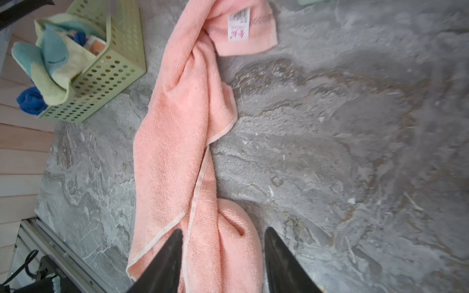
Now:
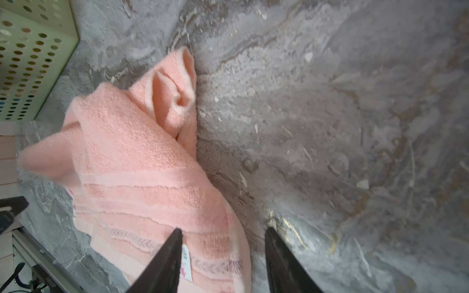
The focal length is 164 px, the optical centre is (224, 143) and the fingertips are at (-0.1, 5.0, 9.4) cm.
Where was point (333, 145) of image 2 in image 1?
[334, 174]
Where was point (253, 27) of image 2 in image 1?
[287, 94]
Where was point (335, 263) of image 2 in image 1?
[332, 253]
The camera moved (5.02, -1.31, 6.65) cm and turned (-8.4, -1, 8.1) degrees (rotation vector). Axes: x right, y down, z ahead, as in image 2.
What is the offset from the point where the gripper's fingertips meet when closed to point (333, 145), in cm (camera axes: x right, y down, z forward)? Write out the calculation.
In image 1: (334, 174)
Lens distortion: small, but non-square pixels can throw off triangulation
Depth by eye ≈ 10.9 cm
Right of the camera = (x - centre x) × depth / focal length = (333 - 224) × 10.9 / 164 = 7.2 cm
Down from the camera = (y - centre y) × depth / focal length = (145 - 143) × 10.9 / 164 = 0.1 cm
From the fingertips = (right, down, depth) - fingertips = (7.2, 0.1, 10.9) - (-0.1, 5.0, 9.4) = (7.3, -4.9, 1.5) cm
Would the fingertips close on that exact spot? no
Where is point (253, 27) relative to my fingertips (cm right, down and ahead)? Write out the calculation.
In image 1: (287, 94)
Lens distortion: small
Corrected for the turn = (287, 94) rotated by (8.4, 1, -8.1) degrees = (284, 57)
Disparity in x = 284 - 253 = 31 px
Pixels from centre = 284 - 224 = 60 px
Depth = (focal length × move right - pixels from centre × move ahead) / disparity = (164 × 5.02 - 60 × 6.65) / 31 = (823.28 - 399) / 31 = 424.28 / 31 = 13.7 cm
Right of the camera ≈ 2.5 cm
Down from the camera ≈ -9.1 cm
From the fingertips = (right, down, depth) - fingertips = (2.5, -9.1, 13.7) - (-0.1, 5.0, 9.4) = (2.6, -14.1, 4.3) cm
Would the fingertips close on that exact spot? no
